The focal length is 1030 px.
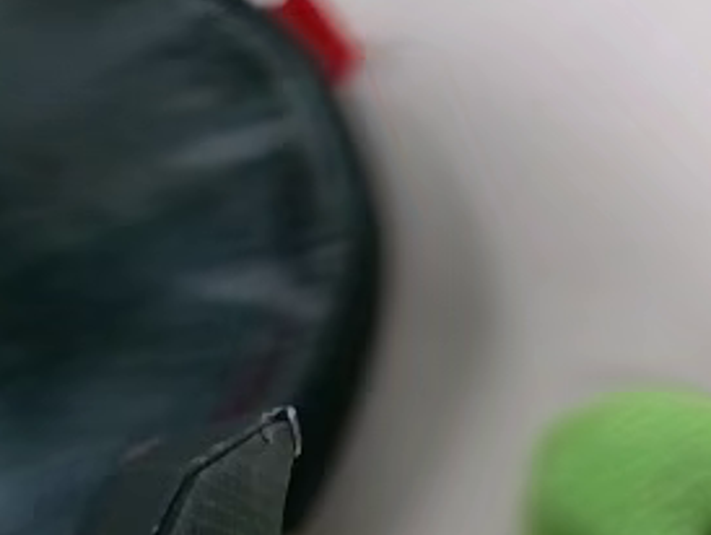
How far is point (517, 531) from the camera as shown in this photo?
15.8 cm

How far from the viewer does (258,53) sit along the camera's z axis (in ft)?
0.64

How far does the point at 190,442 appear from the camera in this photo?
0.09m

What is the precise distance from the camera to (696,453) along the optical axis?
0.470 ft

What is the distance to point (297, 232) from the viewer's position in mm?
172

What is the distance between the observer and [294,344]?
0.16 meters

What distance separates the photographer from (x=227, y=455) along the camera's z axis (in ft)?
0.29

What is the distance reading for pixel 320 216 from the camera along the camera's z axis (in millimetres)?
173
